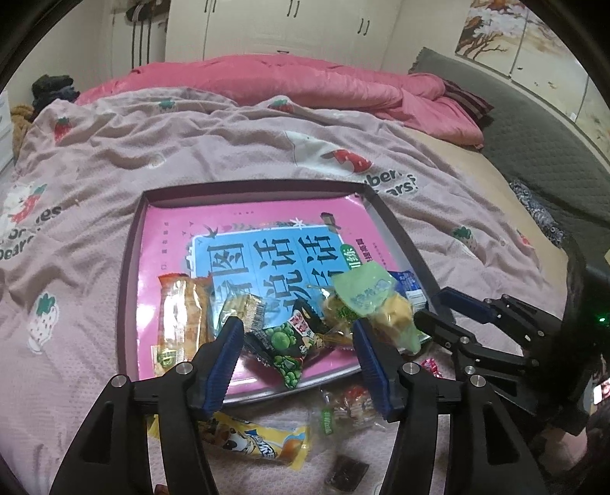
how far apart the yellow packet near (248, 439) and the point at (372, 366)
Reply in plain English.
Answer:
In the real scene, the yellow packet near (248, 439) and the point at (372, 366) are separated by 89 millimeters, point to point.
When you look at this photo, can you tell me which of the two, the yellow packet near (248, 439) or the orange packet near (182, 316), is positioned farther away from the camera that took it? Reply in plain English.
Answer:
Of the two, the yellow packet near (248, 439) and the orange packet near (182, 316), the farther is the orange packet.
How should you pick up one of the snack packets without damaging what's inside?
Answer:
Grip it gently by an edge of the wrapper so you don't crush the contents.
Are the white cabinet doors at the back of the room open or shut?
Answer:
They are shut.
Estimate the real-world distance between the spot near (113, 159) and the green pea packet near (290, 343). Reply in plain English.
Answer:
The vector from the spot near (113, 159) to the green pea packet near (290, 343) has a length of 372 millimeters.
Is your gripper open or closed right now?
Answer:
Your gripper is open, with a gap between its two fingers.
